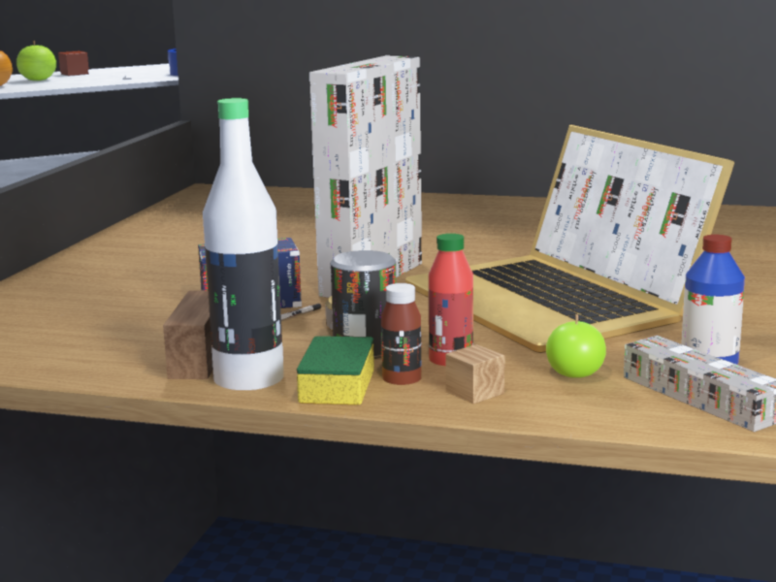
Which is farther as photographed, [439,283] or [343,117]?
[343,117]

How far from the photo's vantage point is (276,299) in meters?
1.248

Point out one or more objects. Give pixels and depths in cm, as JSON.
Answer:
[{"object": "block", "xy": [189, 339], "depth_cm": 127.1}, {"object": "sponge", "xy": [336, 371], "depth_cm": 119.6}]

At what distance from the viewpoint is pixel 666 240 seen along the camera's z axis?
1465 millimetres

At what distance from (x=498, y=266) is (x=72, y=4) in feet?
10.969

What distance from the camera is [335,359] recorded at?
1225 millimetres

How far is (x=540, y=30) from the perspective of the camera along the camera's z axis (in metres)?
2.007

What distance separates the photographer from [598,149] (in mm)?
1605

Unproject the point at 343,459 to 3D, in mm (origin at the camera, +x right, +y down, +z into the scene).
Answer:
(-88, 336, 2356)

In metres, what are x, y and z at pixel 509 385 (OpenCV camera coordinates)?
(0.129, 0.100, 1.248)

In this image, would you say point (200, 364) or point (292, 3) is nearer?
point (200, 364)

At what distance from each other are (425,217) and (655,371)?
80.3 cm

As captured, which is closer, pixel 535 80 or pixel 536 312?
pixel 536 312

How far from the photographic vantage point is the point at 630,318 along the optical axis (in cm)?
141.2

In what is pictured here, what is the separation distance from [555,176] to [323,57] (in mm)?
627

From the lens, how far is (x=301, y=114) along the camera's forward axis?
2166 mm

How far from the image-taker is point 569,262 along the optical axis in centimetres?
161.3

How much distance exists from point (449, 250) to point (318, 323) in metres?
0.249
